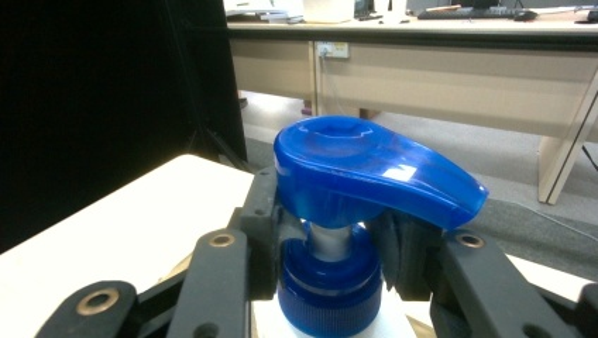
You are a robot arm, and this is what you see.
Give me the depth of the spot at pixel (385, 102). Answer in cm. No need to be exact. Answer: 154 cm.
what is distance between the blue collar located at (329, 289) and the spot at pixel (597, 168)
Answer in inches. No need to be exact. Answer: 80 in.
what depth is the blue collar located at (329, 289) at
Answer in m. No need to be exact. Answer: 0.08 m.
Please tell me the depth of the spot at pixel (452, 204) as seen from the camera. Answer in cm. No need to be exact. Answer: 7 cm.
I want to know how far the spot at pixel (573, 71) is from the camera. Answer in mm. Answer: 1092 mm.
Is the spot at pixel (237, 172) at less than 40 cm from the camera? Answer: No.
